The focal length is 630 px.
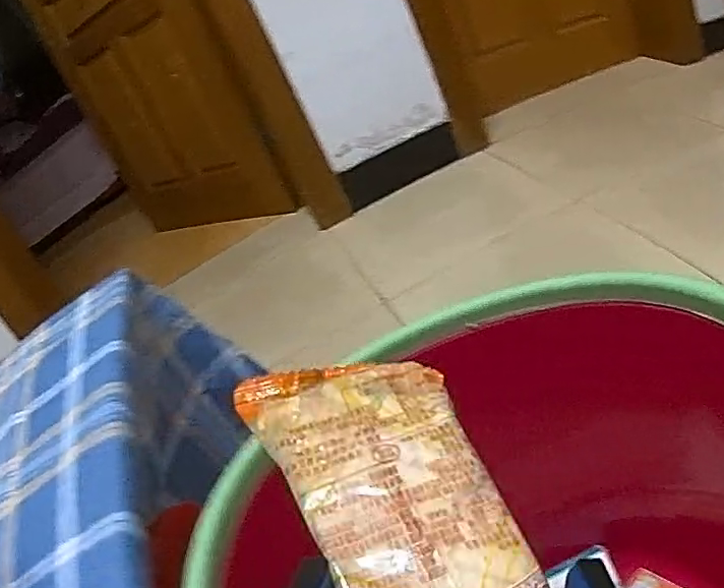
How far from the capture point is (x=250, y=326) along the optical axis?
149.3 centimetres

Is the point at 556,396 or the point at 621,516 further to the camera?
the point at 621,516

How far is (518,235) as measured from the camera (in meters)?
1.33

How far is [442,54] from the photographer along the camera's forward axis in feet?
5.32

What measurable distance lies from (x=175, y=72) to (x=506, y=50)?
1.02m

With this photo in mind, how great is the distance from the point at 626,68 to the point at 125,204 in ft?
7.76

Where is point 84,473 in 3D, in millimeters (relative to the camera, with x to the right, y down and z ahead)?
(-137, 80, 275)

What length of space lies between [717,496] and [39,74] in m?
4.08

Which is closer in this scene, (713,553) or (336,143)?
(713,553)

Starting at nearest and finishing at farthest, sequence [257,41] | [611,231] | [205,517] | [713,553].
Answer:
[205,517]
[713,553]
[611,231]
[257,41]

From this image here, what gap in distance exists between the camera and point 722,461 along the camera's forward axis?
9.55 inches

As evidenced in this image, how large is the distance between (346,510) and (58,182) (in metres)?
3.52

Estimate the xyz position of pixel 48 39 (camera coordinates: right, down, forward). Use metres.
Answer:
(-1.151, -0.970, 1.945)

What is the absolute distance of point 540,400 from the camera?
298 millimetres

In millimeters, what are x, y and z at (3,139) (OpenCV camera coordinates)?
(-2263, -1065, 3409)

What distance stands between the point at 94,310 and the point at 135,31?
1.63 m

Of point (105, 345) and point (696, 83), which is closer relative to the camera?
point (105, 345)

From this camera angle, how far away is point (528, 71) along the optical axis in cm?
192.2

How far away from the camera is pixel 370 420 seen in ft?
0.44

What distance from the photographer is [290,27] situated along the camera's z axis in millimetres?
1469

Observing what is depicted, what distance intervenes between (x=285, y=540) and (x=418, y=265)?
3.804 feet

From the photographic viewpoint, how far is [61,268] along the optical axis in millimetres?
2799

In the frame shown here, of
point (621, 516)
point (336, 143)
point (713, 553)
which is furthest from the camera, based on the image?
point (336, 143)
